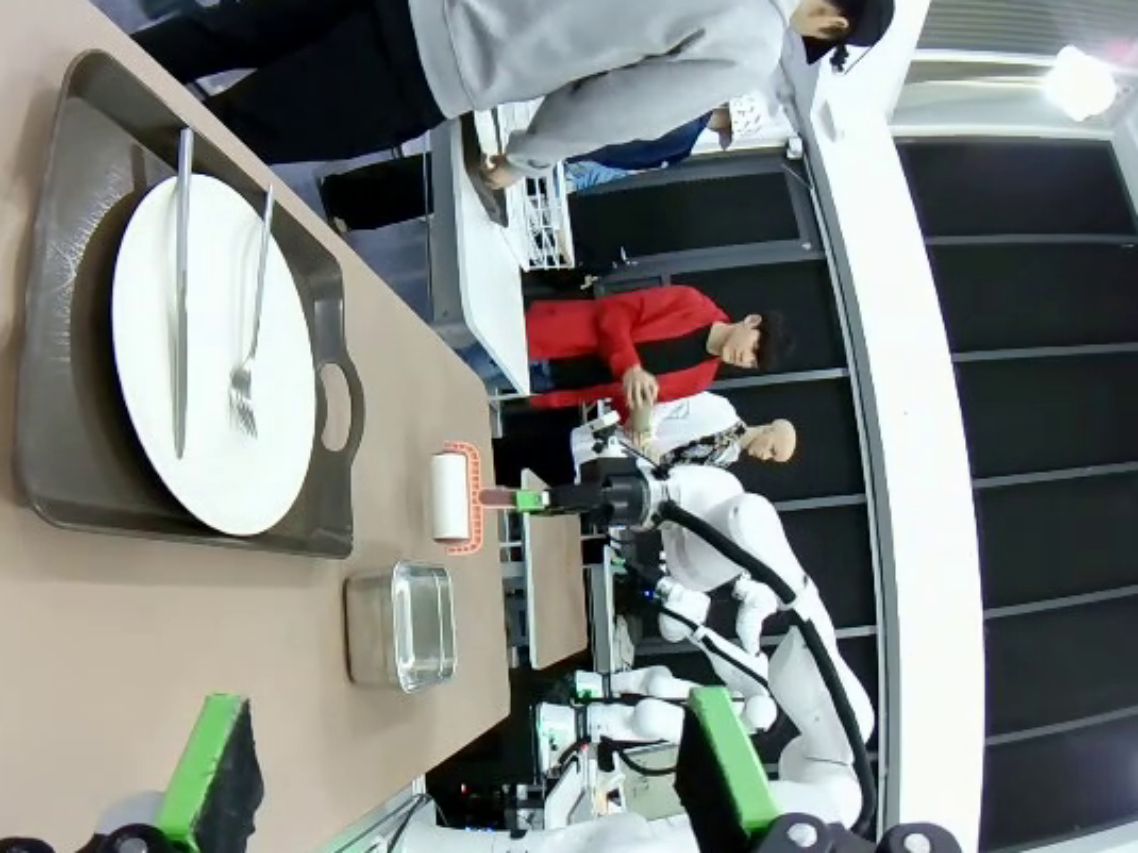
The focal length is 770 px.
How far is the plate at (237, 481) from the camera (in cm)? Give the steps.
Real span ~ 21.1 cm
Opposite edges: (189, 235), (249, 534)
Span in the image = sqrt((249 - 189)**2 + (534 - 235)**2) = 305 px
Distance = focal length * real span / span in the image = 770 * 21.1 / 305 = 53.3 cm
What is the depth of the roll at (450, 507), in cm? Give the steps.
Real span ~ 10.1 cm
Opposite edges: (450, 452), (450, 539)
Span in the image = 539 - 452 = 87 px
Distance = focal length * real span / span in the image = 770 * 10.1 / 87 = 89.4 cm
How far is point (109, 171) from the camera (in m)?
0.423
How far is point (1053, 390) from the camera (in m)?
3.507
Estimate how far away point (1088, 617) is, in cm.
335.3
